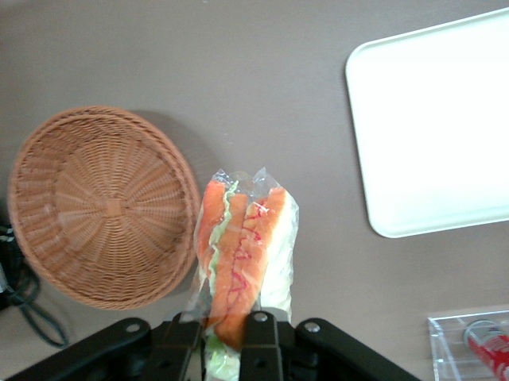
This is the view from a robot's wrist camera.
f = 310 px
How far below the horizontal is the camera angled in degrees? 79 deg
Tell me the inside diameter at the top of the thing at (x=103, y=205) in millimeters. 274 millimetres
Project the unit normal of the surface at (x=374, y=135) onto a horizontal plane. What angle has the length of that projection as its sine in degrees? 0 deg
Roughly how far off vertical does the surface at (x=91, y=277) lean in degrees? 34 deg
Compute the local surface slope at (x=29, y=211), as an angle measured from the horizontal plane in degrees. 56 deg
